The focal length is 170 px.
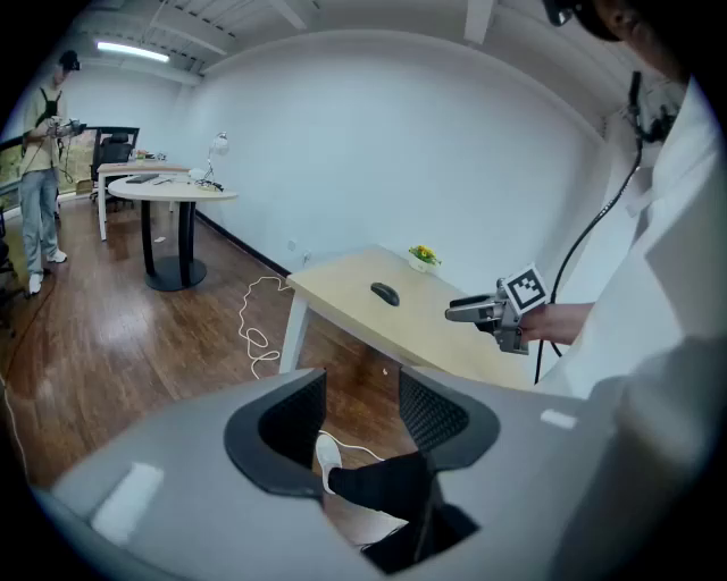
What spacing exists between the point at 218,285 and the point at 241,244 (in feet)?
2.765

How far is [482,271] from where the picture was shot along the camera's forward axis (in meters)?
1.163

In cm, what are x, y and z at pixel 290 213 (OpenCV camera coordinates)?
(-71.6, -73.4, 151.4)

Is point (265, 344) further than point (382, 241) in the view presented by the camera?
No

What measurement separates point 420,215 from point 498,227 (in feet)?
1.917

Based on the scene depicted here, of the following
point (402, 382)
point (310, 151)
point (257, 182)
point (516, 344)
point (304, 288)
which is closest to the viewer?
point (402, 382)

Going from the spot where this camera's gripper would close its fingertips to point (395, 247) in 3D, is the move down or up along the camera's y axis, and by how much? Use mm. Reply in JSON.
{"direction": "up", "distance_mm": 381}

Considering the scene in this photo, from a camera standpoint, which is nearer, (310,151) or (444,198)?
(444,198)

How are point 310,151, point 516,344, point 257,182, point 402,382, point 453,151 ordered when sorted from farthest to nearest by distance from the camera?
point 257,182 > point 310,151 > point 453,151 > point 516,344 > point 402,382

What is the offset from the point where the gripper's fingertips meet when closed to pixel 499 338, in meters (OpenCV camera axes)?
(0.249, 0.041, 0.159)

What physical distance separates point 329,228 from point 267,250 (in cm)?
84.8

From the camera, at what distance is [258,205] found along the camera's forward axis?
5.235 ft

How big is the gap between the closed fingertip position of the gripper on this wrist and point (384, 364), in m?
1.355

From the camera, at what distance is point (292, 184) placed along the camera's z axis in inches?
55.04

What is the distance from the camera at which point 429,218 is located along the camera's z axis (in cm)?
116.7

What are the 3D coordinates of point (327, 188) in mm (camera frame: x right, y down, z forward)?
(-308, -856, 1322)

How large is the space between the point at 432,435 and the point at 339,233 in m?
1.490

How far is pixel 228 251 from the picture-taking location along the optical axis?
1731 mm

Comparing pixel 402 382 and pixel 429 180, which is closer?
pixel 402 382

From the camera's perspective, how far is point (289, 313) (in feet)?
4.495

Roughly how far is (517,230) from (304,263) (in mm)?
1849

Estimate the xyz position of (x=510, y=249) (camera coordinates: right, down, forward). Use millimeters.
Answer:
(1094, -300, 1034)

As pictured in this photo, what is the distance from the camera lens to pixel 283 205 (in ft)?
4.943

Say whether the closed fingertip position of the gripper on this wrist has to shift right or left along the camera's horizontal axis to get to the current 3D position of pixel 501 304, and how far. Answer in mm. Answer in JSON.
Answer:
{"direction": "right", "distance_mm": 237}

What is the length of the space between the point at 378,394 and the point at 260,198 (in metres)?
2.157

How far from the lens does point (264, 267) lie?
176.8 cm

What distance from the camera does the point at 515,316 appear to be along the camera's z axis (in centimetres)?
23.7
